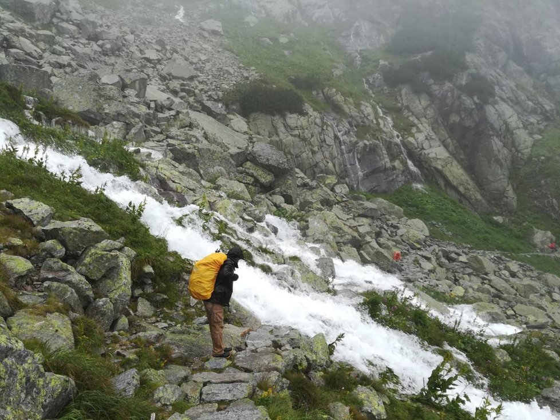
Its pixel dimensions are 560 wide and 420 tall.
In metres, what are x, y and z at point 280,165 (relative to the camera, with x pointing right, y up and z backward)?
(0.02, 3.01, -23.06)

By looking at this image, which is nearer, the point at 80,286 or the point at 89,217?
the point at 80,286

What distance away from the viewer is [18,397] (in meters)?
3.33

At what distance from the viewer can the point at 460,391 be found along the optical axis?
9625mm

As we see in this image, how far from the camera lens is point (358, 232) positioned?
22000 mm

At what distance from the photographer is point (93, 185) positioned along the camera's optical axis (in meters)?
12.3

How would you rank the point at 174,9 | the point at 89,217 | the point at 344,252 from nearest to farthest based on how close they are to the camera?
the point at 89,217, the point at 344,252, the point at 174,9

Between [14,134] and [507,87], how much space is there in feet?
175

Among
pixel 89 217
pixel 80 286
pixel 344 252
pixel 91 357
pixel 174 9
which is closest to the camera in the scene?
pixel 91 357

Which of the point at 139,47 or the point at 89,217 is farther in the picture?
the point at 139,47

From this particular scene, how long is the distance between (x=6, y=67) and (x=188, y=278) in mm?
16194

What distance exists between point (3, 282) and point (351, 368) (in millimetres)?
7146

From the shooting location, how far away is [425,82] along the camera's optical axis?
141ft

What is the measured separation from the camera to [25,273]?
621 cm

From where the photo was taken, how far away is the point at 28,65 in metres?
18.7

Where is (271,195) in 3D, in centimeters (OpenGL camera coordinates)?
(-54, 91, -2212)

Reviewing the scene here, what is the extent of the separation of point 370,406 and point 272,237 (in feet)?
35.0

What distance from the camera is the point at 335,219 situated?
70.8ft

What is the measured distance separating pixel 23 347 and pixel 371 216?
23.5 metres

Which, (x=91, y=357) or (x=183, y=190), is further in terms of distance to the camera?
(x=183, y=190)

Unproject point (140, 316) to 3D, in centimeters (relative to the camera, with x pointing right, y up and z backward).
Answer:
(-308, -233, -748)

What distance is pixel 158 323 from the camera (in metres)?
7.41

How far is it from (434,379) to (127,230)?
8.69m
